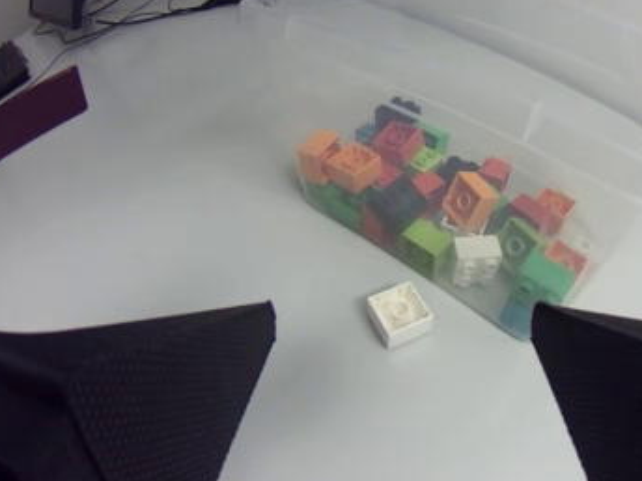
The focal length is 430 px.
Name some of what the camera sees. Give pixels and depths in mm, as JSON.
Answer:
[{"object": "white brick", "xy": [398, 317], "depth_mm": 263}]

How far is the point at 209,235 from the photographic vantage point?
356mm

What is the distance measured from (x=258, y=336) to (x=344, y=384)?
17.7 cm

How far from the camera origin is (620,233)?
0.486 feet

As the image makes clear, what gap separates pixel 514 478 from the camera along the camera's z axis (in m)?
0.201

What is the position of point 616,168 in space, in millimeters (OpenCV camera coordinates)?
(102, -24, 121)

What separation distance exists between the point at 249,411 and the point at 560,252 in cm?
20.4

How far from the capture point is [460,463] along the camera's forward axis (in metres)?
0.214

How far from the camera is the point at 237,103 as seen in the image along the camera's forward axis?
0.502 m

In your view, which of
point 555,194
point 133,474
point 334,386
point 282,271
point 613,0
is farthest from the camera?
point 613,0

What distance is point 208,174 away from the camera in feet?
1.352

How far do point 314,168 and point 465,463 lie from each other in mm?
230

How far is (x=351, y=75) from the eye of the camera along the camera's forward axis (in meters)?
0.212

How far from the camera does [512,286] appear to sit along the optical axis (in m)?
0.229

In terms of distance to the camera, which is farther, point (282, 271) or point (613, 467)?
point (282, 271)

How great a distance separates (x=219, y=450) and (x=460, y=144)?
6.47 inches

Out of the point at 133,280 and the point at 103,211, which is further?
the point at 103,211

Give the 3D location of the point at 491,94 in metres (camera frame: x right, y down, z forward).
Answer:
(0.064, -0.056, 0.145)
